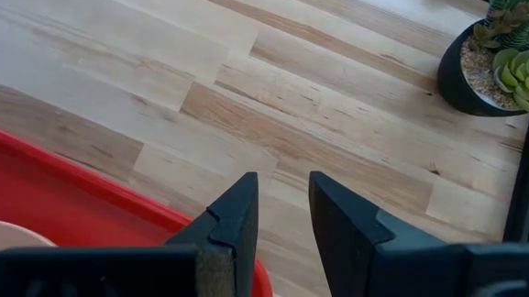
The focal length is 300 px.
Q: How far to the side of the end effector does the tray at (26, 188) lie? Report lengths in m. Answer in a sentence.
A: The arm's lateral step to align the jaws with the tray is 0.244 m left.
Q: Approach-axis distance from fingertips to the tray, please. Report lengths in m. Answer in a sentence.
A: Moving straight along its axis, the tool tip reaches the level of the tray after 0.163 m.
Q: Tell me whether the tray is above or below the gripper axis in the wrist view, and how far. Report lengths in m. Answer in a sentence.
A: In the wrist view, the vertical jog that puts the tool tip in line with the tray is 0.100 m down.
